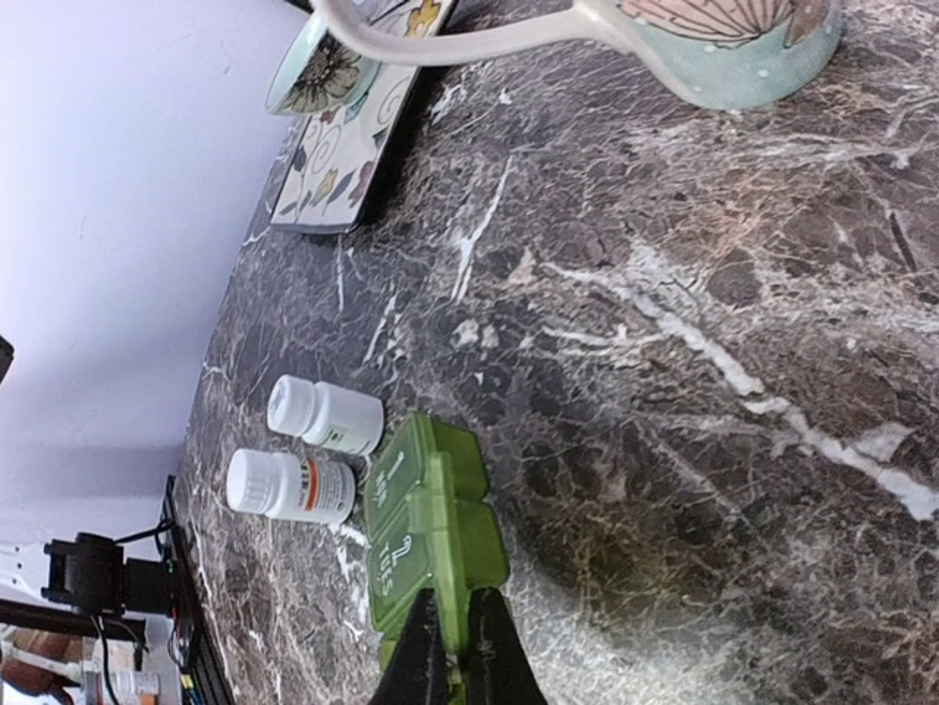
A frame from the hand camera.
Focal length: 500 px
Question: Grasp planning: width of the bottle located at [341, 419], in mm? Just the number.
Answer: 29

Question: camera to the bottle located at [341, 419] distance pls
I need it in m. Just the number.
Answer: 0.220

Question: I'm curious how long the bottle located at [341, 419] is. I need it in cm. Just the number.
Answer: 5.4

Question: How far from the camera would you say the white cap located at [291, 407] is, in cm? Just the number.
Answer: 20.8

